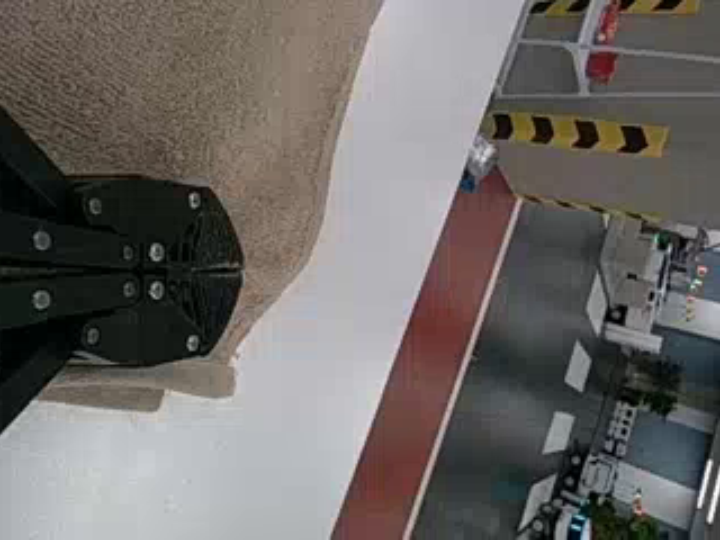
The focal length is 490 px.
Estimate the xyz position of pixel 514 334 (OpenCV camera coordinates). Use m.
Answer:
(1.196, 0.496, 3.686)

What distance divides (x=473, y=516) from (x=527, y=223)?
243.9cm

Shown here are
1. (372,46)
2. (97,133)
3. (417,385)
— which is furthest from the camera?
(417,385)

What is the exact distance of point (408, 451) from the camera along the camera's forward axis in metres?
2.580

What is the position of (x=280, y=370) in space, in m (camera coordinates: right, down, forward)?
(-0.047, 0.060, 0.300)

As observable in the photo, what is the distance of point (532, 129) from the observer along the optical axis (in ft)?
6.942

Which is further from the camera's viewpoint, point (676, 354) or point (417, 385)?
point (676, 354)

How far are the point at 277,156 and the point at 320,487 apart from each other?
0.818 ft

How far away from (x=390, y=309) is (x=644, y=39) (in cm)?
220.7

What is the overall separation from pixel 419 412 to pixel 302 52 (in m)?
2.530

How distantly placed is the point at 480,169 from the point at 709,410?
13.339 metres

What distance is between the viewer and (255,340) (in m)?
0.278

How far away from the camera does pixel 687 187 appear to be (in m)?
2.002

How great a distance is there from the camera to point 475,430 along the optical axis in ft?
11.352

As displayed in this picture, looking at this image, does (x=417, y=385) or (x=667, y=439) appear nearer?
(x=417, y=385)

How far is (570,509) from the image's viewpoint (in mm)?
6203

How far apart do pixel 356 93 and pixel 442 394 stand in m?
2.682

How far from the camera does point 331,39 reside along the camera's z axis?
26.0 centimetres

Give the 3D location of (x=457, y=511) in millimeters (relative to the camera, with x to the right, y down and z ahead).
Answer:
(731, 1797, 3567)

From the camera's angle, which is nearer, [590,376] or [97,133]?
[97,133]

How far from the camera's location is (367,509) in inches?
93.04

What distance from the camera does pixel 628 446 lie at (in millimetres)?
12496

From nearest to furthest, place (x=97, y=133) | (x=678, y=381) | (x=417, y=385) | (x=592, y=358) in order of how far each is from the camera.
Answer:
(x=97, y=133), (x=417, y=385), (x=592, y=358), (x=678, y=381)
